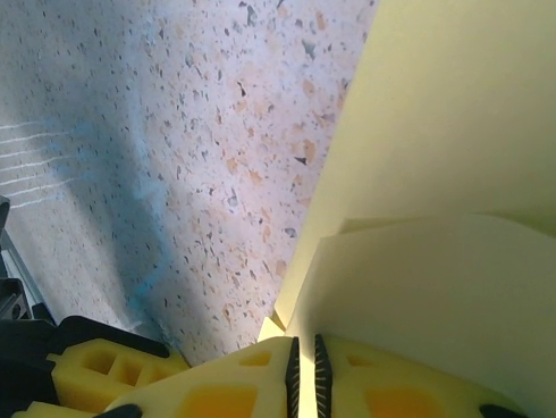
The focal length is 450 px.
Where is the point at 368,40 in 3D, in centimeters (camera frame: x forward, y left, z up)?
(6.5, -1.4, 2.5)

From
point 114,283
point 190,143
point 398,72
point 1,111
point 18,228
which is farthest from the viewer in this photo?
point 18,228

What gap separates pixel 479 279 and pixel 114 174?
147 mm

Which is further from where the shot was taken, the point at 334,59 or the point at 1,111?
the point at 1,111

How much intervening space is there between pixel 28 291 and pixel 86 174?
0.345m

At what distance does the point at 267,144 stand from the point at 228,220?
2.9 cm

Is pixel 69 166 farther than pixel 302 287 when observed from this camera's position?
Yes

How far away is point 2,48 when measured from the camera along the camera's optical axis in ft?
0.883

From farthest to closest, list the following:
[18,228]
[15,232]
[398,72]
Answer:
1. [15,232]
2. [18,228]
3. [398,72]

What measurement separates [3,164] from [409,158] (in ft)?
1.392

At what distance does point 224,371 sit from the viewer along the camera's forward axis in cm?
7.4

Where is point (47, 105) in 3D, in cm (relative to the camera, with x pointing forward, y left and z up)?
(22.4, 11.5, 5.2)

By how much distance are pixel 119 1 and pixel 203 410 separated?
112 mm

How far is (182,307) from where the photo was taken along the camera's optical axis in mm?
158

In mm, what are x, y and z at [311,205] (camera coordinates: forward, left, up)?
(87, -7, 1)

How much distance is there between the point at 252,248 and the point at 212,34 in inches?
1.96

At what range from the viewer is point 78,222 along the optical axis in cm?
24.1

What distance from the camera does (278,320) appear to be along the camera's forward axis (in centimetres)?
11.0

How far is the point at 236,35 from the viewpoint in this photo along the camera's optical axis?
90mm

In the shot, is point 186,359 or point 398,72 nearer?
point 398,72

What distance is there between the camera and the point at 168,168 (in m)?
0.134

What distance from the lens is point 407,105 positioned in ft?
0.206

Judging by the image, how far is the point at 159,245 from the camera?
0.158 meters
